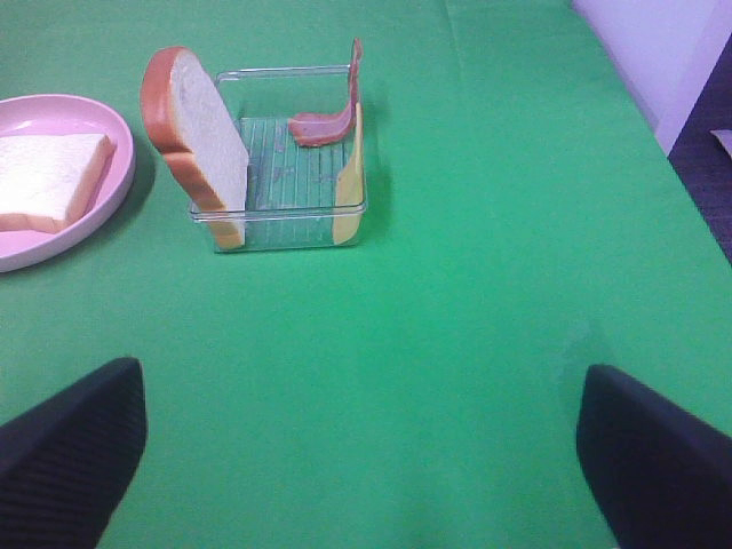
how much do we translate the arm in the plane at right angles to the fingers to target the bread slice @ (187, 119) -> 115 mm to the left, then 19 mm up
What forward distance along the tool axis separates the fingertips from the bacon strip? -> 447 mm
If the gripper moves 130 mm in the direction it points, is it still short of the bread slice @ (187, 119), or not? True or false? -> True
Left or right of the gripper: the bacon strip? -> Left
